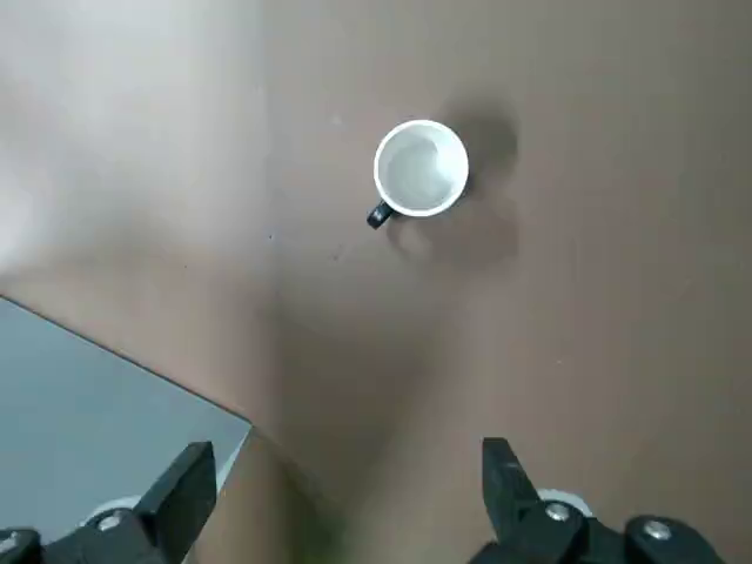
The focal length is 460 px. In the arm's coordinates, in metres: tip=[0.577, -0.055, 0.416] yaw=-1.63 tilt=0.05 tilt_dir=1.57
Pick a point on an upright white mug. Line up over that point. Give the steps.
Upright white mug: at (422, 168)
Where the gripper would land: (387, 289)
Offset right in the image: about 0.044 m
Offset up in the image: about 0.144 m
Image right, in the arm's axes = (cos(yaw), sin(yaw)) = (cos(-1.63), sin(-1.63)) = (-0.059, -0.998)
Image up, in the arm's axes = (-sin(yaw), cos(yaw)) = (0.998, -0.059)
Move = offset right * image right + offset up * image up = 0.044 * (-0.059, -0.998) + 0.144 * (0.998, -0.059) = (0.141, -0.052) m
New position = tip + move = (0.577, -0.055) + (0.141, -0.052) = (0.718, -0.107) m
Length of the move = sqrt(0.141^2 + (-0.052)^2) = 0.150 m
Lined up before the move (within 0.02 m)? 0.150 >= 0.02, so no
